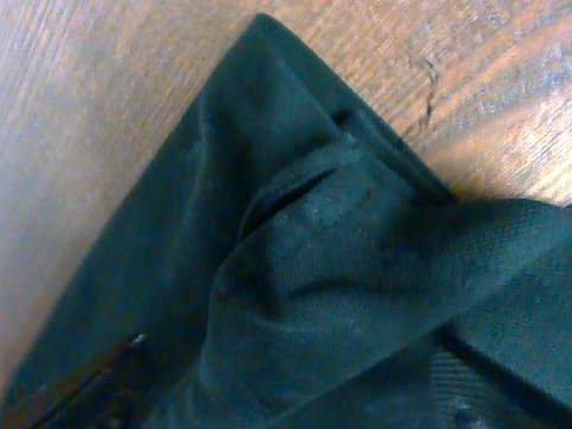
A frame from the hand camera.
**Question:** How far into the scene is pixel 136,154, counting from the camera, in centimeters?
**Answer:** 17.6cm

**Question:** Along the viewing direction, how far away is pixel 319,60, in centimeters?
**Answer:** 13.3cm

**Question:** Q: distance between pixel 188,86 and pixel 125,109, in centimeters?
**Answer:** 3.7cm

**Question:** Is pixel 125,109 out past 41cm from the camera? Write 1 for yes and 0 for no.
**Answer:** 0

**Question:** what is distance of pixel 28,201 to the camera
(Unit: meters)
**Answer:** 0.215m

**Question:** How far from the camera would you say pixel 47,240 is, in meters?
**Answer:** 0.212m

